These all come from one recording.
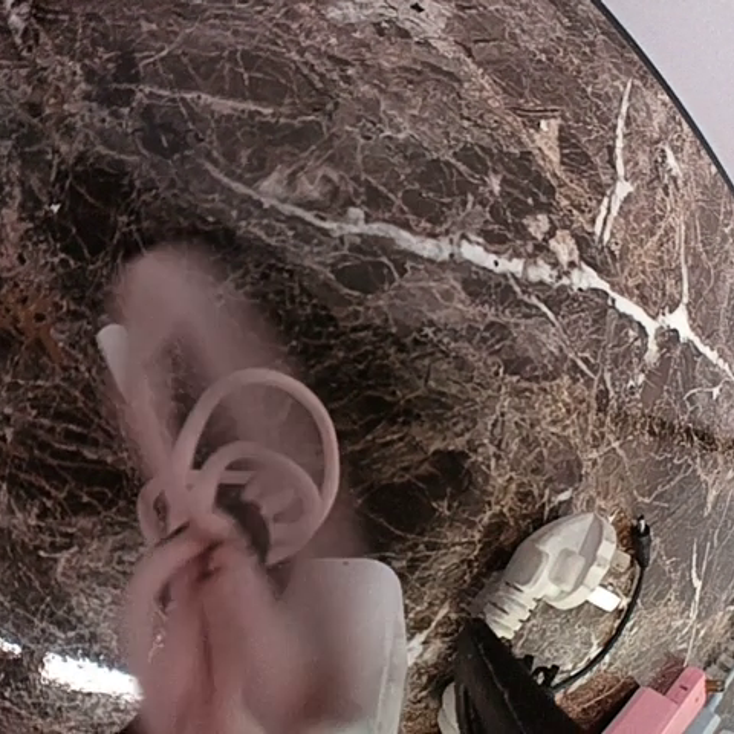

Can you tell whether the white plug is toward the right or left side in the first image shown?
right

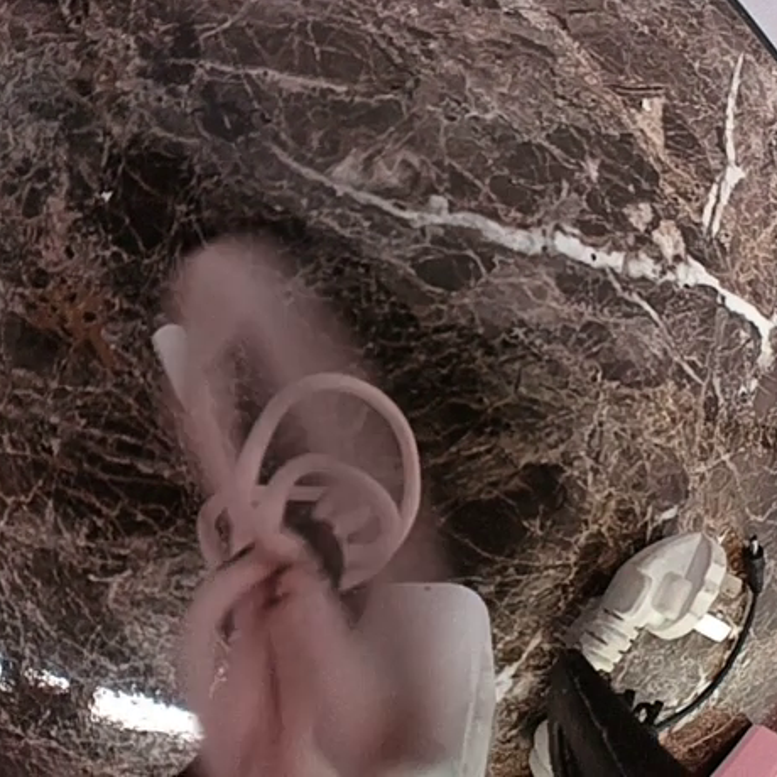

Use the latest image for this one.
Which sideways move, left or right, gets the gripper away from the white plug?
left

